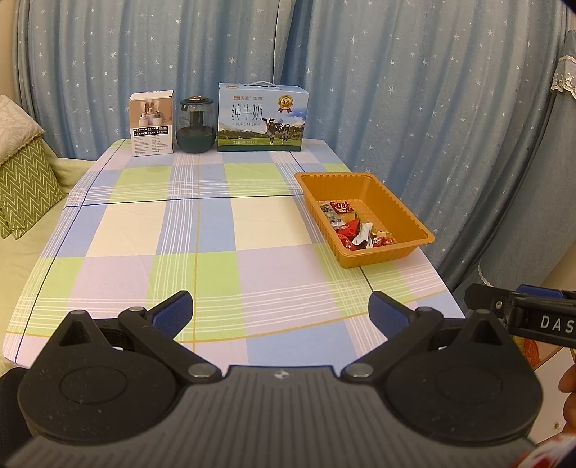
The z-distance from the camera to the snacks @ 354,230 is 52.7cm.
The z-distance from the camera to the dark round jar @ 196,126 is 74.1cm.
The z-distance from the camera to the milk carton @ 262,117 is 78.0cm.
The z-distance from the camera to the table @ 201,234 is 50.7cm.
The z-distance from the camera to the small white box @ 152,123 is 69.6cm.
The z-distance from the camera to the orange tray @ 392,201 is 58.3cm.
